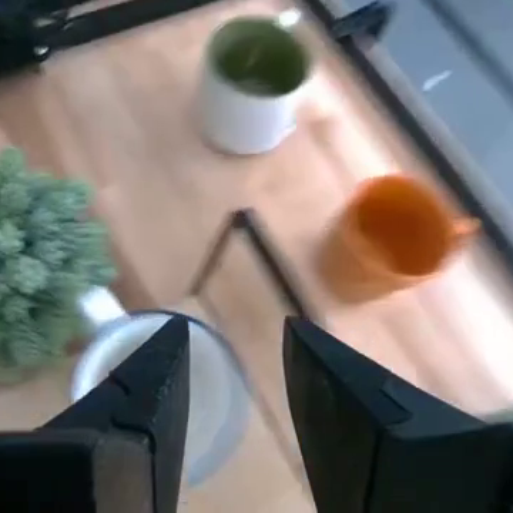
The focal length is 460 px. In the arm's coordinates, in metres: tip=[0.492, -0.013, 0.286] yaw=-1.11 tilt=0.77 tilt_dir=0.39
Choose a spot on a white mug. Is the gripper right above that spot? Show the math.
White mug: at (214, 389)
Spot straight below the gripper: (186, 418)
Offset right in the picture ≈ 0.008 m
Offset up in the picture ≈ 0.005 m
Picture right, in the arm's axes = (cos(yaw), sin(yaw)) = (cos(-1.11), sin(-1.11)) = (0.445, -0.896)
Picture up, in the arm's axes = (-sin(yaw), cos(yaw)) = (0.896, 0.445)
Move = offset right · picture right + offset up · picture up = 0.008 · (0.445, -0.896) + 0.005 · (0.896, 0.445) = (0.008, -0.005) m
Target = tip + move = (0.492, -0.013) + (0.008, -0.005) = (0.500, -0.018) m
Length of the move = √(0.008² + (-0.005)²) = 0.009 m
Lined up (within 0.02 m)? 0.009 < 0.02, so yes
